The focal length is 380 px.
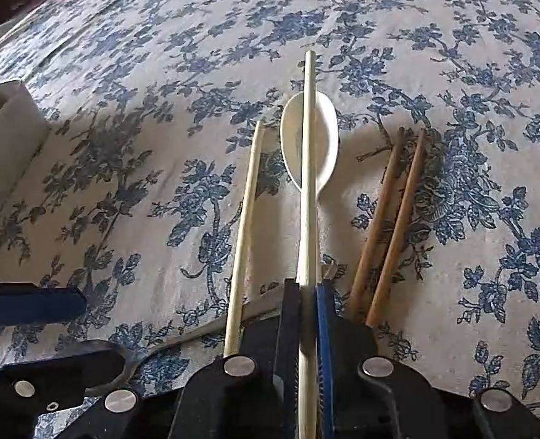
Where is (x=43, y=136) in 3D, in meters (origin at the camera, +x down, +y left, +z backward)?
(-0.070, 0.203, -0.289)

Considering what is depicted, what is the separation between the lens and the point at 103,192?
0.762ft

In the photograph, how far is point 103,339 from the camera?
171 millimetres

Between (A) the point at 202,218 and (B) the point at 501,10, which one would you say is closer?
(A) the point at 202,218

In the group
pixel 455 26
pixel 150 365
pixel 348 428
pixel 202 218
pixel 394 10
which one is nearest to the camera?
pixel 348 428

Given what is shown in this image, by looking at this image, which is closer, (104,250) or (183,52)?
(104,250)

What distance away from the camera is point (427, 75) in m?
0.240

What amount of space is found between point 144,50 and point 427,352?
36.4 centimetres

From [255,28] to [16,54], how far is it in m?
0.464

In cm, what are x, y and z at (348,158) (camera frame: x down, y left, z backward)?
(-3.4, -4.4, -20.6)

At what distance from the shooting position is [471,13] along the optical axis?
0.943ft

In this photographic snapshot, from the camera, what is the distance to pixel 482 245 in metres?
0.159

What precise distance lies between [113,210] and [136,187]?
0.067 ft

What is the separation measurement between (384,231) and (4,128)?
0.287 m

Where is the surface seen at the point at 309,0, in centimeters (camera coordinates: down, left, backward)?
(-22.7, -3.7, -34.8)

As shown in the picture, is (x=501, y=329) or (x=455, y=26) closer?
(x=501, y=329)

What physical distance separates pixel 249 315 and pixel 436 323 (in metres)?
0.081

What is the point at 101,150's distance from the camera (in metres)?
0.260

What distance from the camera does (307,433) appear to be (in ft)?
0.350

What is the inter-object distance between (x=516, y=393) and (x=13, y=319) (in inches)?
8.33

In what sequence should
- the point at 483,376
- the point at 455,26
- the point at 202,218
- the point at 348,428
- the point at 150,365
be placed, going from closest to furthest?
1. the point at 348,428
2. the point at 483,376
3. the point at 150,365
4. the point at 202,218
5. the point at 455,26

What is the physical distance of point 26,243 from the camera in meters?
0.221

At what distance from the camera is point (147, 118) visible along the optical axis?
27.0cm
